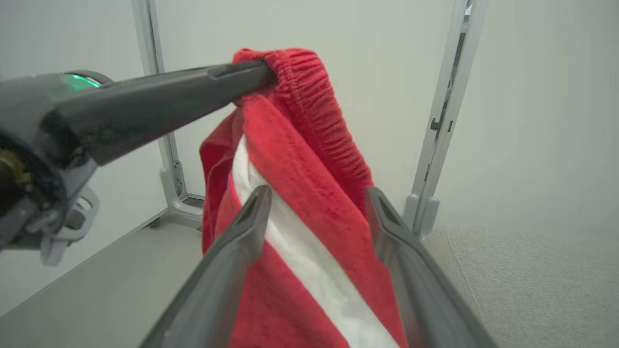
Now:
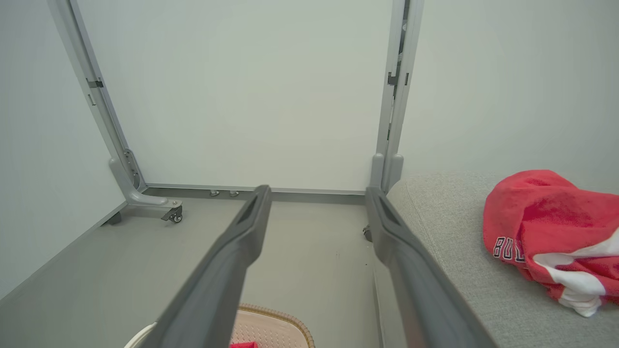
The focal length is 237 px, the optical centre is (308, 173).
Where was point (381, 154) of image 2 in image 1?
[416, 195]
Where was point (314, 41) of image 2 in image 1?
[363, 83]
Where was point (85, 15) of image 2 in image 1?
[163, 41]
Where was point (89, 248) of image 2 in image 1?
[128, 247]
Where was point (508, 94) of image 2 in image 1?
[554, 151]
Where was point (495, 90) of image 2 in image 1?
[542, 146]
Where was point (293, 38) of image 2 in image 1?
[343, 79]
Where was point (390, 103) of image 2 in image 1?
[431, 146]
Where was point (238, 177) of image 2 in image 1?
hidden
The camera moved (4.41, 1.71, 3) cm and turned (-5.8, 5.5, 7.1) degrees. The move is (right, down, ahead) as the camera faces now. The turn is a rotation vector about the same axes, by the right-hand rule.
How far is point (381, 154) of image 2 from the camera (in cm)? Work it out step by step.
In image 1: (416, 195)
Lens distortion: small
Corrected for the turn = (416, 195) rotated by (5.8, -5.5, -7.1) degrees = (390, 159)
Parallax in x = 390 - 381 = 9 px, too small to triangulate
Estimated depth ≈ 82.0 cm
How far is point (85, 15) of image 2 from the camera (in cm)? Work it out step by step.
In image 1: (163, 41)
Lens distortion: too large to triangulate
Estimated depth ≈ 70.2 cm
